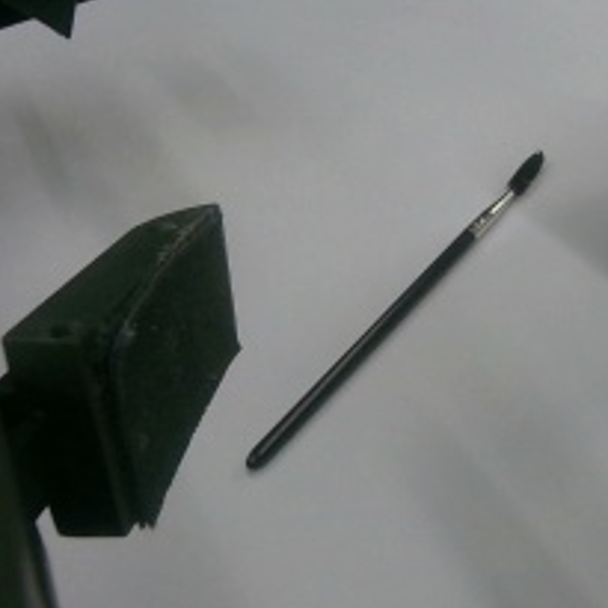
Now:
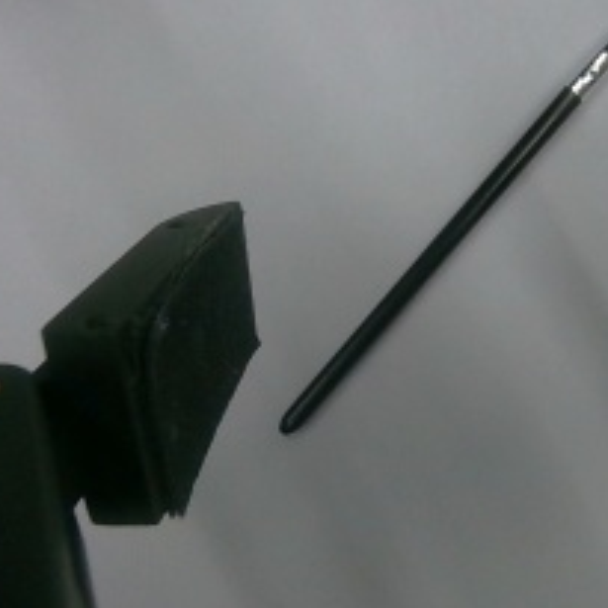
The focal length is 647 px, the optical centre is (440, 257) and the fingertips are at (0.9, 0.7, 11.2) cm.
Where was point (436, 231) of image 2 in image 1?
[379, 314]
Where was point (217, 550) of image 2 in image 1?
[176, 580]
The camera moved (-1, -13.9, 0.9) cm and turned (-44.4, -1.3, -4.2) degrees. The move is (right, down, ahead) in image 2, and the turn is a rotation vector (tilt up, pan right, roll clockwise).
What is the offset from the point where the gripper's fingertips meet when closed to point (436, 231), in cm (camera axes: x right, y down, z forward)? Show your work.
Match in image 1: (379, 314)
Lens distortion: small
With the camera's turn undone = (379, 314) rotated by (44.4, 1.3, 4.2) degrees = (397, -279)
Parallax in y = -279 - 231 = -510 px
Pixels from centre = -279 - 257 = -536 px
Depth = (focal length · move down - pixels from centre · move ahead) / parallax = (647 · (-13.9) - (-536) · 0.9) / (-510) = (-8993.3 - (-482.4)) / (-510) = -8510.9 / (-510) = 16.7 cm
Right of the camera = (x - centre x) · depth / focal length = (436 - 440) · 16.7 / 647 = -0.1 cm
Down from the camera = (y - centre y) · depth / focal length = (231 - 257) · 16.7 / 647 = -0.7 cm
Offset = (right, down, depth) - fingertips = (-0.1, -0.7, 16.7) - (0.9, 0.7, 11.2) = (-1.0, -1.4, 5.5) cm
Between the fingers? no
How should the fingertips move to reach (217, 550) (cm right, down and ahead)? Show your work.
Match in image 1: (176, 580)
Lens distortion: small
With the camera's turn undone = (176, 580) rotated by (44.4, 1.3, 4.2) degrees = (203, 30)
Parallax in y = 30 - 550 = -520 px
Pixels from centre = 30 - 257 = -227 px
Depth = (focal length · move down - pixels from centre · move ahead) / parallax = (647 · (-13.9) - (-227) · 0.9) / (-520) = (-8993.3 - (-204.3)) / (-520) = -8789 / (-520) = 16.9 cm
Right of the camera = (x - centre x) · depth / focal length = (217 - 440) · 16.9 / 647 = -5.8 cm
Down from the camera = (y - centre y) · depth / focal length = (550 - 257) · 16.9 / 647 = 7.7 cm
Offset = (right, down, depth) - fingertips = (-5.8, 7.7, 16.9) - (0.9, 0.7, 11.2) = (-6.7, 7.0, 5.7) cm
Between the fingers? no
